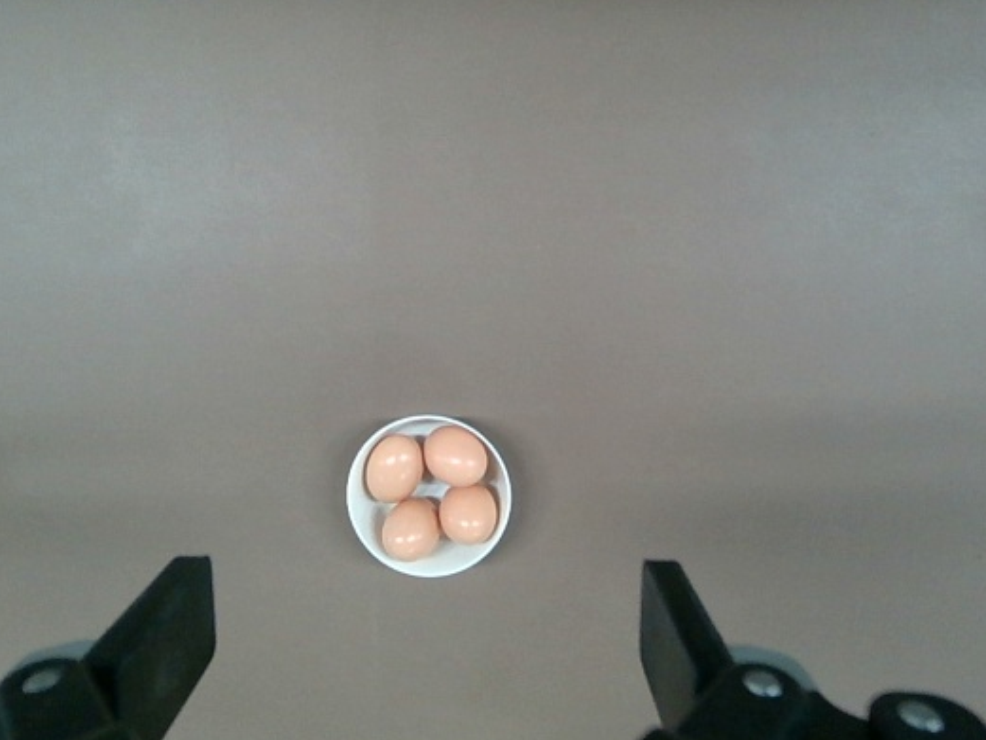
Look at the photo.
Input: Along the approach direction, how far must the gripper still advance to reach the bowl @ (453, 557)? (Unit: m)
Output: 0.354 m
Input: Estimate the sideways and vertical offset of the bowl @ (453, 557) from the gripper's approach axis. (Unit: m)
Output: 0.007 m left, then 0.163 m down
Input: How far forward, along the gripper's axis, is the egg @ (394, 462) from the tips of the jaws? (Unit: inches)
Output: 13.8 in
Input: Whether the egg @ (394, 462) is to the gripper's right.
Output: No
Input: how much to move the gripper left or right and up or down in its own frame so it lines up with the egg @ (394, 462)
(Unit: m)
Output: 0.048 m left, then 0.090 m down
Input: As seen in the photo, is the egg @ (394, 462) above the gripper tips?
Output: Yes
